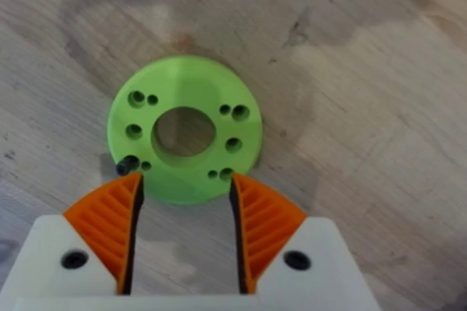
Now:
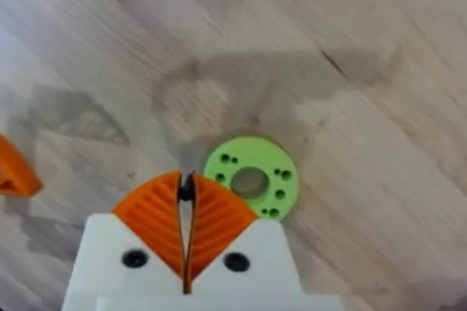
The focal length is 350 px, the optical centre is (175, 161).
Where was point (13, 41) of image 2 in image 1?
out of view
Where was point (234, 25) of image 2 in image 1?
out of view
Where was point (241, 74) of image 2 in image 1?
out of view
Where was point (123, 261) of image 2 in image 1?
on the gripper
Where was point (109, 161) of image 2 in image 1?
out of view
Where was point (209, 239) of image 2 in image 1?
on the gripper
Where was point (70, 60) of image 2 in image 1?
out of view
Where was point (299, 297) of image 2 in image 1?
on the gripper
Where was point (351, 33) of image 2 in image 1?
out of view
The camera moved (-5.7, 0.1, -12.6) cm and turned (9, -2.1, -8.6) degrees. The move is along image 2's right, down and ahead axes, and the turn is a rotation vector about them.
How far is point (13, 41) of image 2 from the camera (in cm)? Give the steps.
Match in image 1: out of view, so can't triangulate
Estimated depth: about 33.5 cm
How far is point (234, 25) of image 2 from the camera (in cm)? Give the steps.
Match in image 1: out of view, so can't triangulate
Estimated depth: about 31.0 cm
